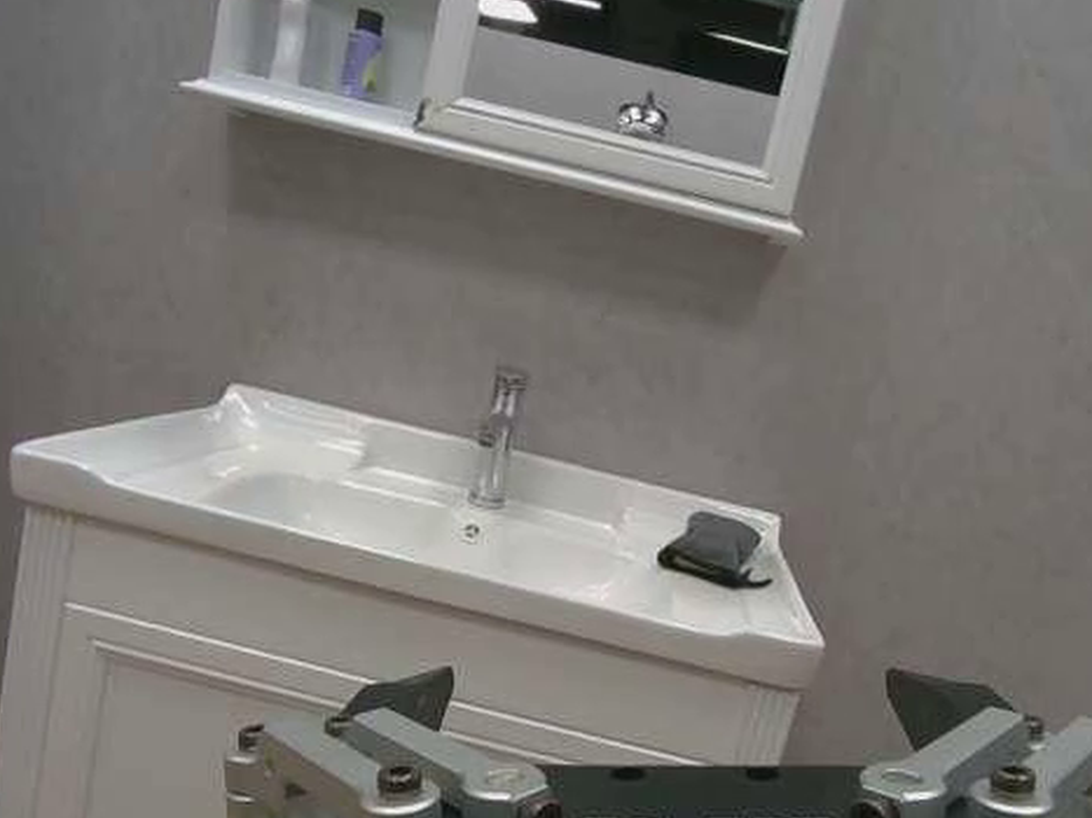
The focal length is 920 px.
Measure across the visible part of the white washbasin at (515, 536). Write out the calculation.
Physical span ≈ 79.6 cm
Endpoints: (86, 431), (806, 607)
Apparent span = √((806 - 86)² + (607 - 431)²) = 741 px
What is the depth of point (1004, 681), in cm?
130.2
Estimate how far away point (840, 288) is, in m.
1.26
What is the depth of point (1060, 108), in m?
1.20
